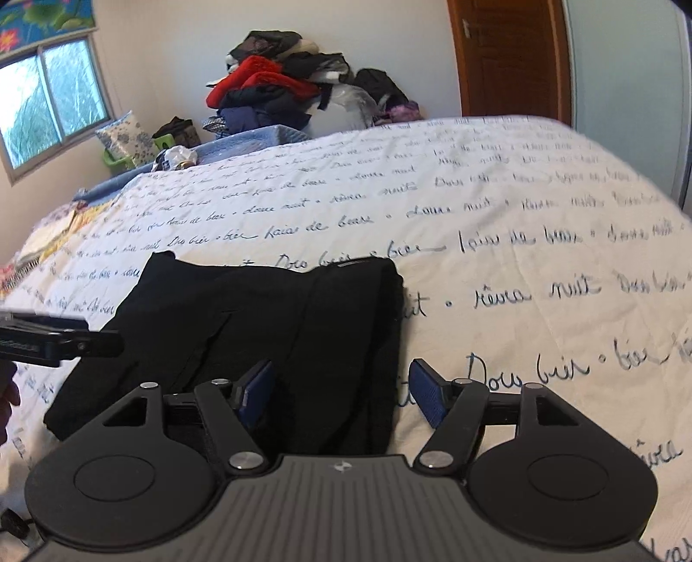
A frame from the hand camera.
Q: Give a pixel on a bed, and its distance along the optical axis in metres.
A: (519, 268), 0.217 metres
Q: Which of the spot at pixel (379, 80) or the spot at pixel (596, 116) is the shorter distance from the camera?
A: Looks like the spot at pixel (596, 116).
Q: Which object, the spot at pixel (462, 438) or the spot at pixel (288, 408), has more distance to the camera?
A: The spot at pixel (288, 408), I'd say.
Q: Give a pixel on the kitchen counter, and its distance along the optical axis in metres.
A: No kitchen counter in view, so I can't say.
